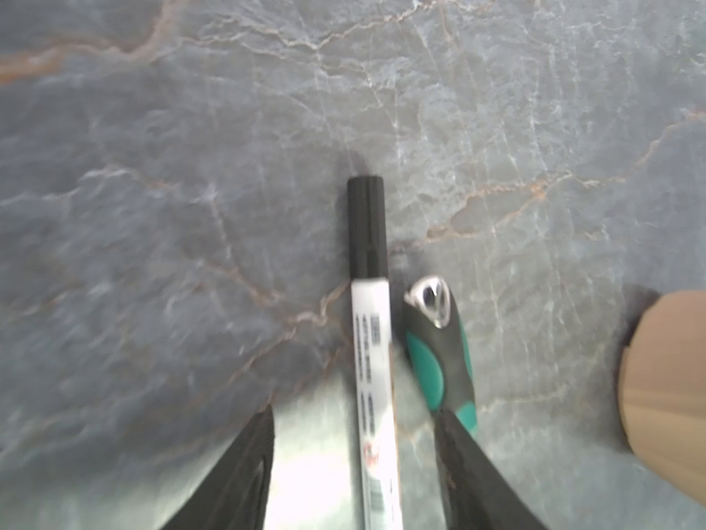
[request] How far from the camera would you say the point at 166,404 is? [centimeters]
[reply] Roughly 9.2 cm.
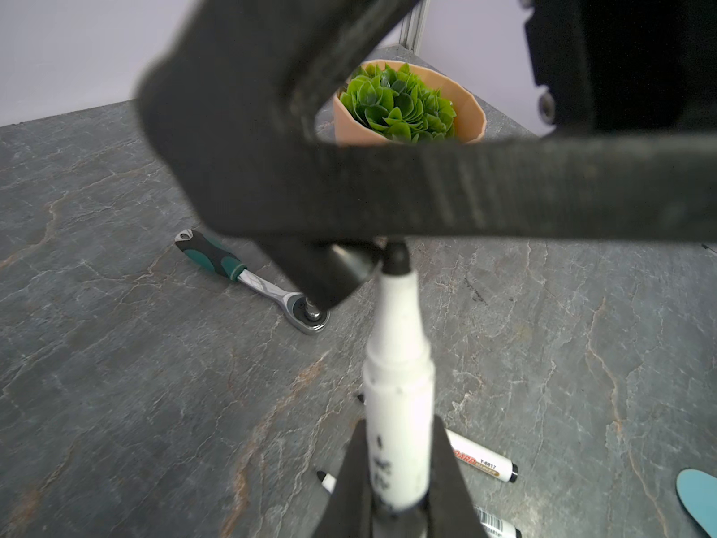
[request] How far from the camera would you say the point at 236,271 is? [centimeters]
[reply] Roughly 27.7 cm.
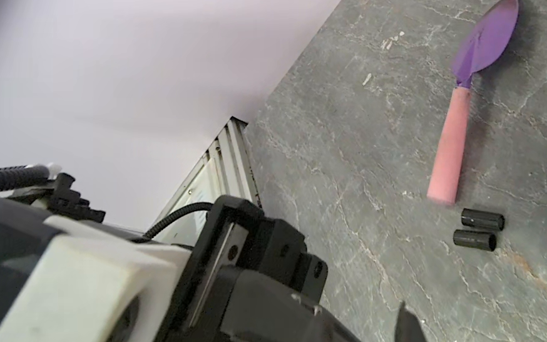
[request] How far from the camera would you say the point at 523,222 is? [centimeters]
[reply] Roughly 31.1 cm.
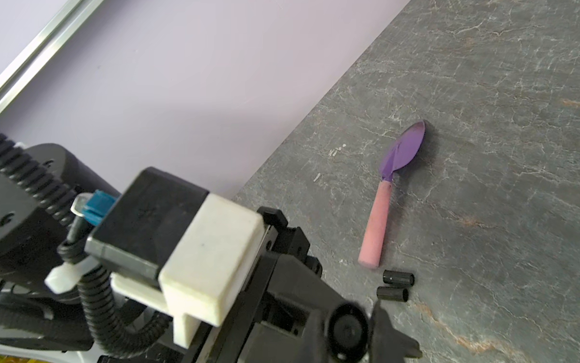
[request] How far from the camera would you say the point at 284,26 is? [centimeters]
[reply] Roughly 60.5 cm.
